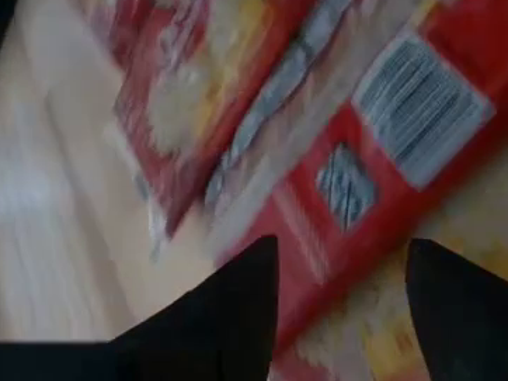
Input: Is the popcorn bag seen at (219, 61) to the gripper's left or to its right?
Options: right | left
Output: left
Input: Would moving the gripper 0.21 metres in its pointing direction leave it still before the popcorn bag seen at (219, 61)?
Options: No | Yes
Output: No
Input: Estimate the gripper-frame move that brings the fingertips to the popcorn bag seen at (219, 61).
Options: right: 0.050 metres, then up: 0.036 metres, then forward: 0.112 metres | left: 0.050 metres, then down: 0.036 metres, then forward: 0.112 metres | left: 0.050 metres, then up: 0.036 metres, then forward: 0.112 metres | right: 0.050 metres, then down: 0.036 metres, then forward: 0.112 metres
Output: left: 0.050 metres, then up: 0.036 metres, then forward: 0.112 metres
